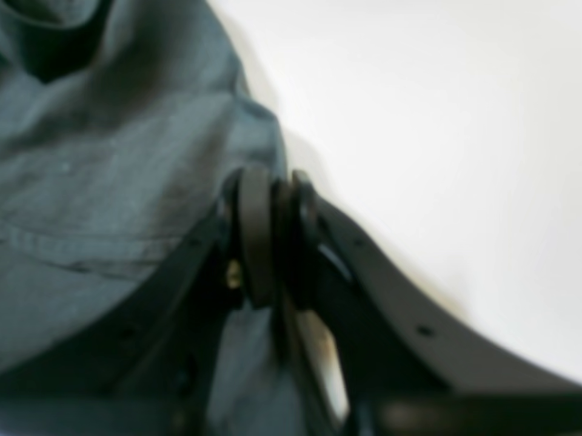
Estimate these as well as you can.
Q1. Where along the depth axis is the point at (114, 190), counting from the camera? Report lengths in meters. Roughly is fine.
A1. 0.12

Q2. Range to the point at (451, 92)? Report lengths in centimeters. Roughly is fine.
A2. 11

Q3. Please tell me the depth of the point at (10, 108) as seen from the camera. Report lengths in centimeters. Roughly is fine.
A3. 12

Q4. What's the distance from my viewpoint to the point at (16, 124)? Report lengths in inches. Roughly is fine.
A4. 5

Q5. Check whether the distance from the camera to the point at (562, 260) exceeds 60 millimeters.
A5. yep

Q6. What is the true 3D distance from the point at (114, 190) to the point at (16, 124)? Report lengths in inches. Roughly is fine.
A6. 2

